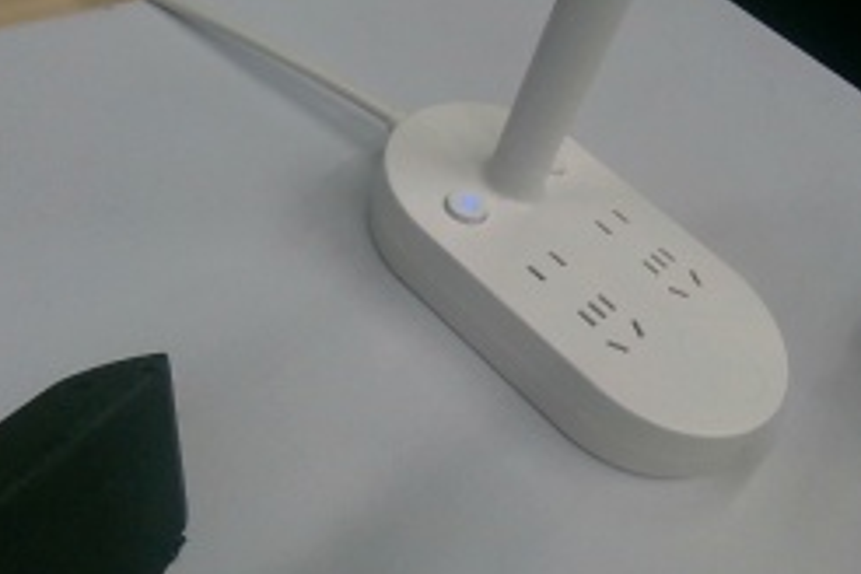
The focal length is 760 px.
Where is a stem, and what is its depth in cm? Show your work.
Location: (561, 50)
Opposite edges: (542, 30), (599, 57)
Apparent span = √((599 − 542)² + (57 − 30)²) = 63 px
Actual span ≈ 2.0 cm
Distance from the camera = focal length × actual span / apparent span = 760 × 2.0 / 63 = 24.1 cm
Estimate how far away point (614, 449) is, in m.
0.258
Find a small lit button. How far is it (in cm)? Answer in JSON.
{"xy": [467, 208], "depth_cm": 27.6}
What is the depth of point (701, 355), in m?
0.269
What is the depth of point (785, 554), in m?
0.268
